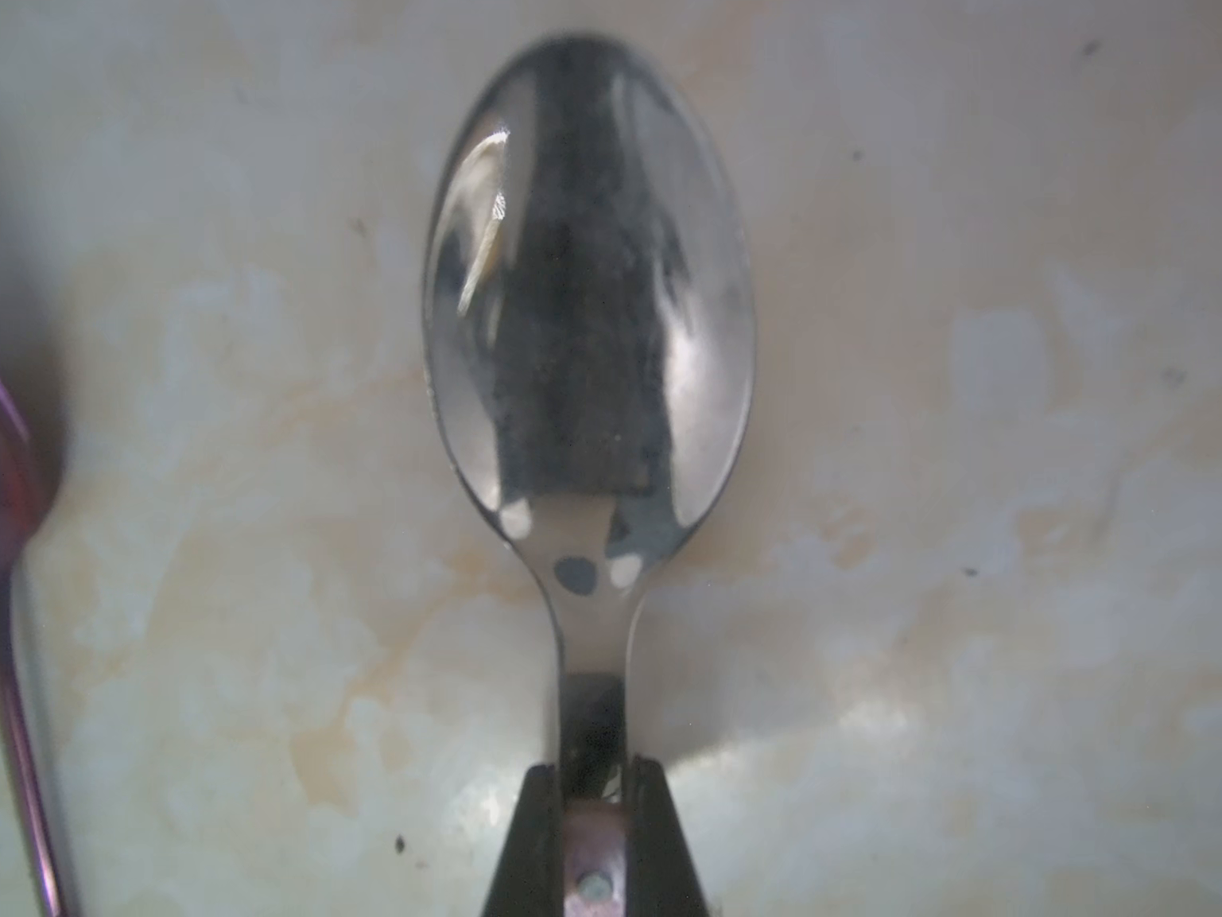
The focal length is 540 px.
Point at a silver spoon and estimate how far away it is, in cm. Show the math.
Pixel: (587, 305)
Edges: (459, 475), (727, 475)
Apparent size = 727 − 459 = 268 px
Real size ≈ 4.0 cm
Depth = focal length × real size ÷ apparent size = 540 × 4.0 ÷ 268 = 8.1 cm
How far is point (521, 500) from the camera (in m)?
0.081
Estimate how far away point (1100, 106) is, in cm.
6.9
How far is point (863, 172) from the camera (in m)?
0.073
